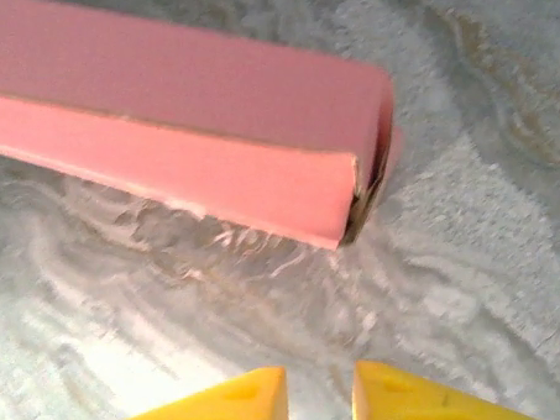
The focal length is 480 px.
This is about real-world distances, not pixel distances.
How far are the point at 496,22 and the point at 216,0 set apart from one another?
134 millimetres

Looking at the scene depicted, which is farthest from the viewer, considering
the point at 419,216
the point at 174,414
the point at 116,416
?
the point at 116,416

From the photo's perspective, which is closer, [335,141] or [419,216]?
[335,141]

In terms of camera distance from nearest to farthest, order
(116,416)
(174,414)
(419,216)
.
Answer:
(174,414) → (419,216) → (116,416)

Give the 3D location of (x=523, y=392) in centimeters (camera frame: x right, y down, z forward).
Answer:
(10.8, 8.1, 20.6)

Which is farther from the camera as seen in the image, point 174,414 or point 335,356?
point 335,356

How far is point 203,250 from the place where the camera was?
23.8 centimetres

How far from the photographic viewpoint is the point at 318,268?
0.23m

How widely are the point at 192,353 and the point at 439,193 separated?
14.0cm

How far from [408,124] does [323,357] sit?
0.379 feet

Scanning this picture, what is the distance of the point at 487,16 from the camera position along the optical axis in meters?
0.21

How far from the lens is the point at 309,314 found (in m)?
0.23

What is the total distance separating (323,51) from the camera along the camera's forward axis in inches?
8.98

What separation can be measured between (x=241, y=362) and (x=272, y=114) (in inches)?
6.80

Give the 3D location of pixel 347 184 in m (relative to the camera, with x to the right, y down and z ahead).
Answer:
(0.012, -0.005, 0.087)

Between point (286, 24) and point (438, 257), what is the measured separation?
0.13m

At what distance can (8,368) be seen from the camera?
257mm

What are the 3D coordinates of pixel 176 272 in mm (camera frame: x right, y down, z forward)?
(-50, 30, 240)

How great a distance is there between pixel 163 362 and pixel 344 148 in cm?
19.2

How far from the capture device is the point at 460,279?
0.21 m

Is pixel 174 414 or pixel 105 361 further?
pixel 105 361

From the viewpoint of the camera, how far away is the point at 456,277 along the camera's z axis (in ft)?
0.70

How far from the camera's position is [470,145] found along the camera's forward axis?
0.21 meters
